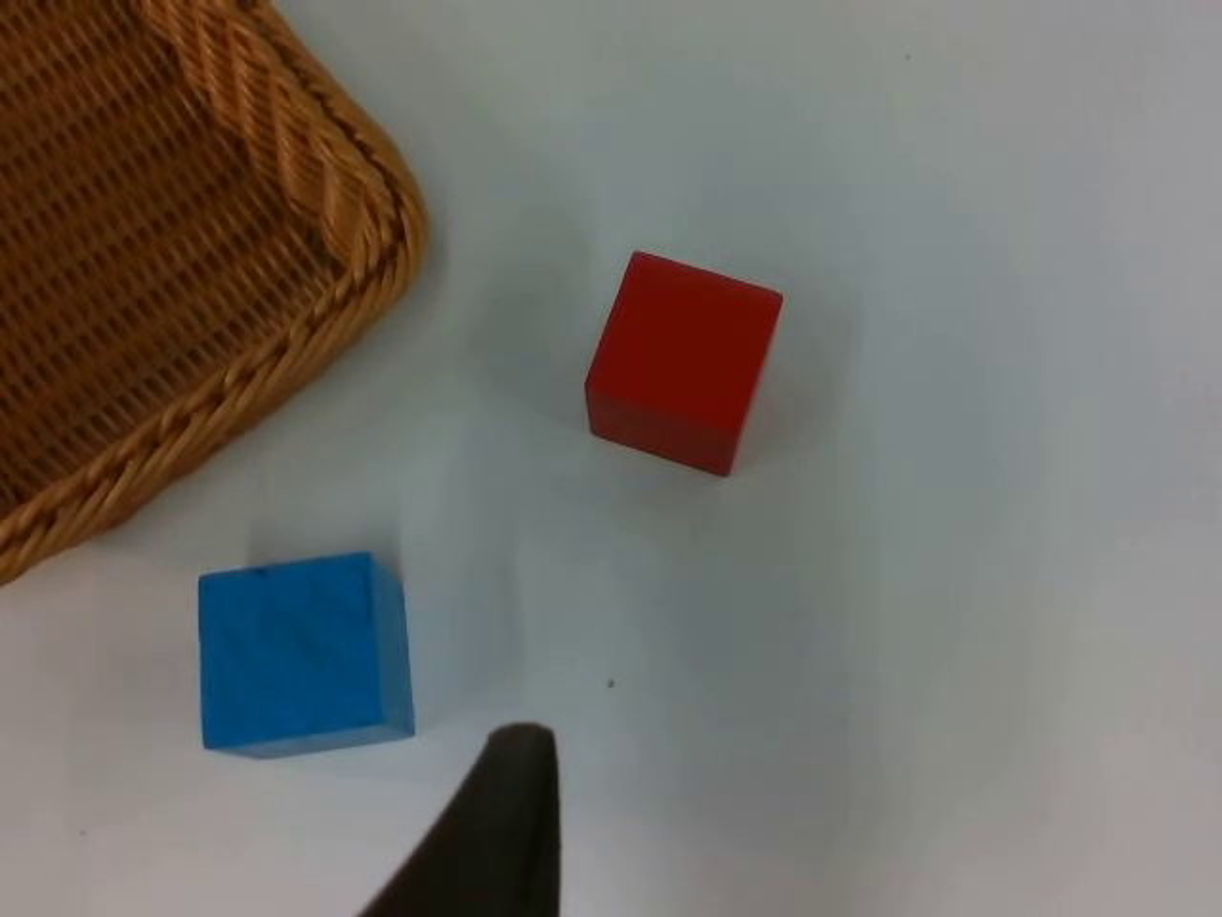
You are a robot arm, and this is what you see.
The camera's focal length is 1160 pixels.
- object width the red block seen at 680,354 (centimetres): 4.9
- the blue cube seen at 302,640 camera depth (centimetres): 32.9
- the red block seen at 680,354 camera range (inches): 13.9
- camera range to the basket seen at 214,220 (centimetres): 40.9
